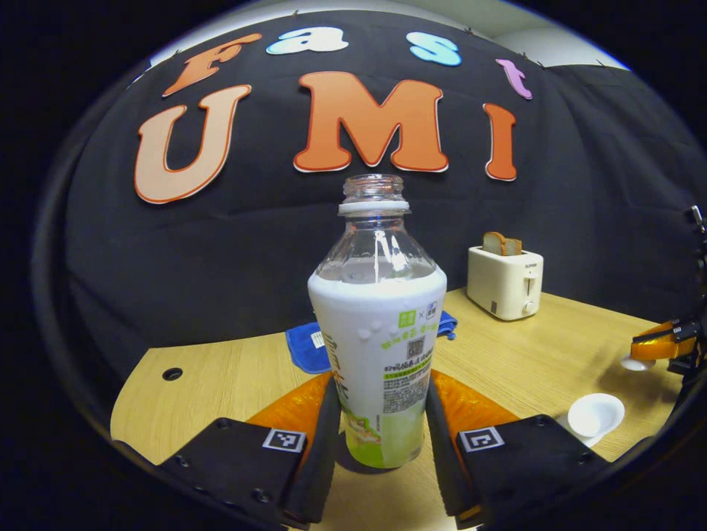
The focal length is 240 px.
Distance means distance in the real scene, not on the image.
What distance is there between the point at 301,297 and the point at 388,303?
1.507 ft

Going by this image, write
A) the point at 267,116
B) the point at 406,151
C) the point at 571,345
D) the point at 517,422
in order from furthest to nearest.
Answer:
the point at 406,151 > the point at 267,116 > the point at 571,345 > the point at 517,422

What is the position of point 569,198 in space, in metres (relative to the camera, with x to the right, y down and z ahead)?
(0.854, -0.322, 0.608)

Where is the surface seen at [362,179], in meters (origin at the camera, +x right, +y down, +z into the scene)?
(0.003, -0.038, 0.087)

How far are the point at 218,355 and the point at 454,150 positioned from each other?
0.792 metres

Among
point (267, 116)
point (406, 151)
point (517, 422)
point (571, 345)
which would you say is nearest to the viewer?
point (517, 422)

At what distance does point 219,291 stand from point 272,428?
46.5 centimetres

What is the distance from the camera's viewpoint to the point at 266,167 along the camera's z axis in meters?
0.412

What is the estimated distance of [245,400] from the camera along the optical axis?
0.292 meters

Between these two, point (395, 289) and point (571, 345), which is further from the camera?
point (571, 345)

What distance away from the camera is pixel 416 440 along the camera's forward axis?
0.354 feet

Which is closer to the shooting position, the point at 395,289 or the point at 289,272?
the point at 395,289

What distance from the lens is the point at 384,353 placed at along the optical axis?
3.15 inches

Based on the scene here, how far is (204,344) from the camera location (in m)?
0.464

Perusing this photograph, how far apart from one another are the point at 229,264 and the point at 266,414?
1.410ft

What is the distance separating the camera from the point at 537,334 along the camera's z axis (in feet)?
1.183

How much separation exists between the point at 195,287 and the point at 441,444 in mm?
532

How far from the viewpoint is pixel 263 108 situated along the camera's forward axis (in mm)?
368

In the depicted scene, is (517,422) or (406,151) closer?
(517,422)

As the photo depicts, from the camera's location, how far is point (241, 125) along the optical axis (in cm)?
36.8

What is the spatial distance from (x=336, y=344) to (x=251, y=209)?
42.7cm

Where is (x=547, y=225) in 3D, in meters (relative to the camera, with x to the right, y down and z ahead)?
(0.732, -0.185, 0.661)

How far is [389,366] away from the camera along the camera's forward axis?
8.2 centimetres
